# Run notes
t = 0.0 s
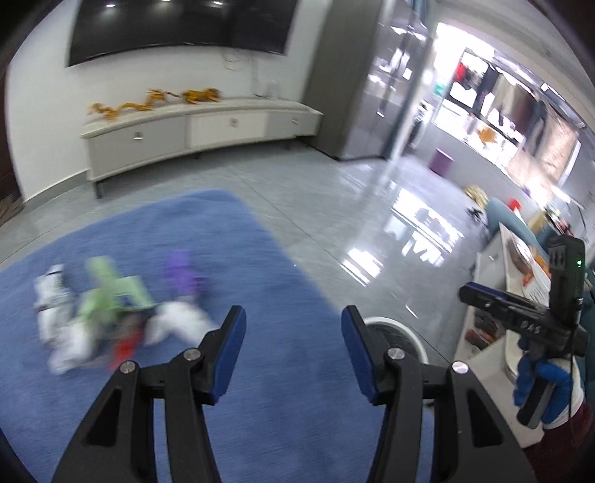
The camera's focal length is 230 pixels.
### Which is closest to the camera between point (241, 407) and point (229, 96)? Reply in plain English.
Point (241, 407), I think.

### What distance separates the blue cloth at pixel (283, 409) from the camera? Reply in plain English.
It's roughly 0.182 m from the lens.

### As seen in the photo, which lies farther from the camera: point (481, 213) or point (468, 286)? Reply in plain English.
Point (481, 213) lies farther out.

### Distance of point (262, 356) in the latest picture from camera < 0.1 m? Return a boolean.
false

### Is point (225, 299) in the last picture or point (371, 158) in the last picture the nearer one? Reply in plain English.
Should be point (225, 299) in the last picture.

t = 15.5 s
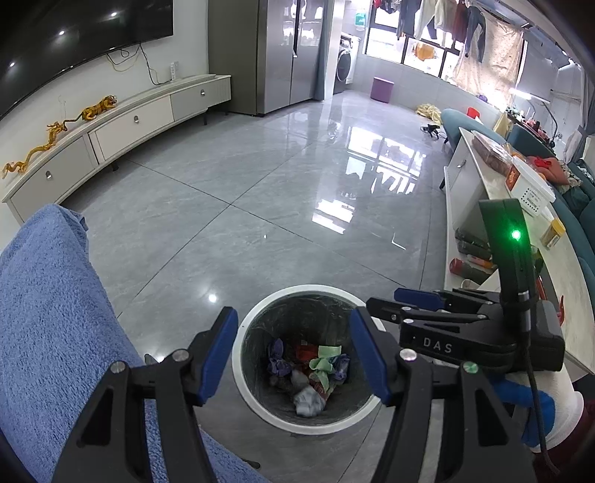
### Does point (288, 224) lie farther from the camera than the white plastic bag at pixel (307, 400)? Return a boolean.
true

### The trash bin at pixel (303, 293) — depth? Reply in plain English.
0.394 m.

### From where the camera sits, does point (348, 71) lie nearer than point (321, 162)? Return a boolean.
false

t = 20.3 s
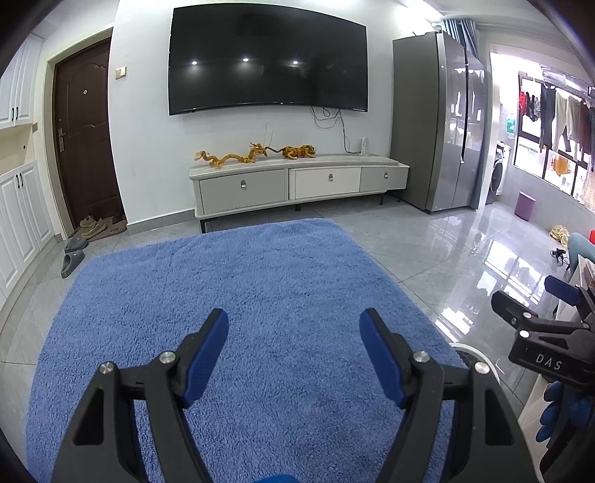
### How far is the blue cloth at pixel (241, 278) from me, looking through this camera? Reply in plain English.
Roughly 0.335 m.

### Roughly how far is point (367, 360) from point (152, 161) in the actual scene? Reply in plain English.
It's about 1.719 m.

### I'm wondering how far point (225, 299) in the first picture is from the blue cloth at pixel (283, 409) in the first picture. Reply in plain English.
About 0.139 m, straight-line.

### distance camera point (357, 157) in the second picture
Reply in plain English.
Approximately 1.299 m.

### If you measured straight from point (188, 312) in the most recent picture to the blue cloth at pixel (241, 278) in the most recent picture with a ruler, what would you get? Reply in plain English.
Around 0.097 m, point to point.

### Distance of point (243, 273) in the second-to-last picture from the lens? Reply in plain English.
I'd say 0.723 m.

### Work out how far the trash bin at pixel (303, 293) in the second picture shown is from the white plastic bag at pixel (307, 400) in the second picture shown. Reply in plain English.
0.214 m

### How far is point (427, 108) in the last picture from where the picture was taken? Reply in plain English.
Maybe 1.444 m.

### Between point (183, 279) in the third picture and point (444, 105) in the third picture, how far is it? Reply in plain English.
It comes to 2.096 m.

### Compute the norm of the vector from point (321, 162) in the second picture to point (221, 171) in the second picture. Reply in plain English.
I'd say 0.551 m.

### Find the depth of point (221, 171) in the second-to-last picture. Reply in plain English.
It's about 1.089 m away.

